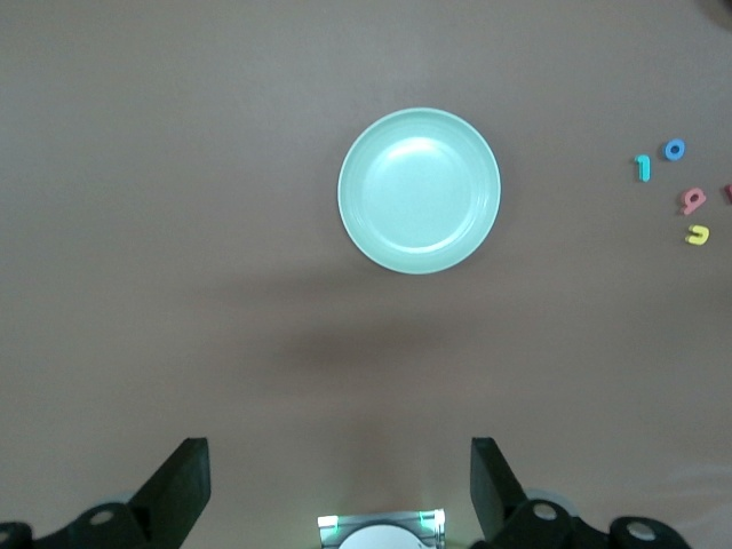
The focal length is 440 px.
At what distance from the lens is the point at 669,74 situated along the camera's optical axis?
0.536 meters

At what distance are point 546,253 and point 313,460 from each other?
440mm

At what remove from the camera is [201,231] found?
56.2cm

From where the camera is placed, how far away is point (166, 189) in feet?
1.797

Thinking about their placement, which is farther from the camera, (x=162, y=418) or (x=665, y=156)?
(x=162, y=418)

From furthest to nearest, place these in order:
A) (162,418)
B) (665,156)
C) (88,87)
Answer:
(162,418)
(665,156)
(88,87)

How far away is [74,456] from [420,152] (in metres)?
0.644

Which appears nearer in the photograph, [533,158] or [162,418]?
[533,158]

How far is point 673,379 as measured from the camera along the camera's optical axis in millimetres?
637

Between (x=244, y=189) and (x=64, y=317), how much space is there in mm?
299

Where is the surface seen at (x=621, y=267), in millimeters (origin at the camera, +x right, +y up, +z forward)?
(340, 17, 594)

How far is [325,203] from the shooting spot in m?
0.559

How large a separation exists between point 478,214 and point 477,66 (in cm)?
17.5

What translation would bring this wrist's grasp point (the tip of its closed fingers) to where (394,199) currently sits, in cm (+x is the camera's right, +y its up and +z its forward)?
(4.1, 16.2, 39.0)

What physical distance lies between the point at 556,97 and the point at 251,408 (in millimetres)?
573

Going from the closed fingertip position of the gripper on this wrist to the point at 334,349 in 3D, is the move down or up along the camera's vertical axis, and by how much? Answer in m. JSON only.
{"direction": "down", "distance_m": 0.033}

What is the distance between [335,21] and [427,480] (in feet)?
2.081

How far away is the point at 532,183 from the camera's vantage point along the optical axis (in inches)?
22.15

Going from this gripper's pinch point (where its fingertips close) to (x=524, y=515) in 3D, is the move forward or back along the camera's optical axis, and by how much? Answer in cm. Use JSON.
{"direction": "back", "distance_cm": 6.0}

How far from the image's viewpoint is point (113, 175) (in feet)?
1.777

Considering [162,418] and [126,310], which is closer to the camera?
[126,310]

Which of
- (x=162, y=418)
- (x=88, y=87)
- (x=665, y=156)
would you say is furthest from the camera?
(x=162, y=418)

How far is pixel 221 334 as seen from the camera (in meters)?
0.596

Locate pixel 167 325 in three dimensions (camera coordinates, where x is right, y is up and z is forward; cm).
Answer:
(-27.0, -6.1, 59.1)

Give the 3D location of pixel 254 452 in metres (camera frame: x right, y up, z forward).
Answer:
(-0.167, -0.251, 0.642)

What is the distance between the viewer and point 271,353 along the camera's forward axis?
606mm

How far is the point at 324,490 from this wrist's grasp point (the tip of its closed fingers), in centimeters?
56.2
